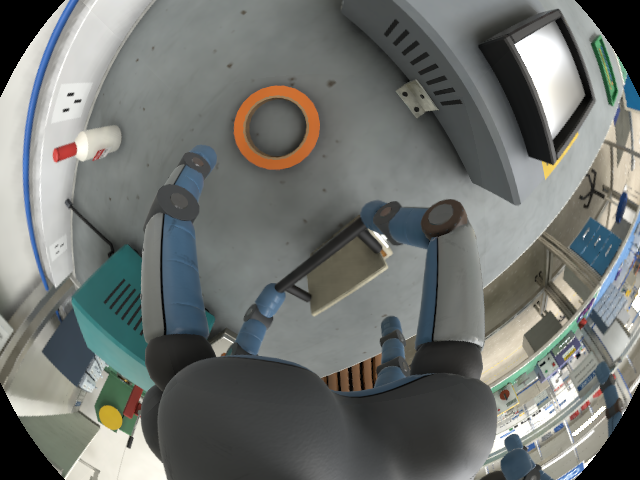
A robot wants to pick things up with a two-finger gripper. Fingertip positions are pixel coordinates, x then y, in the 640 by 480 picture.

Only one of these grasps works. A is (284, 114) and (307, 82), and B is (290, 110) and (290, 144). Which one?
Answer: A

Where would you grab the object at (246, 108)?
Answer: [[278, 112], [283, 77]]

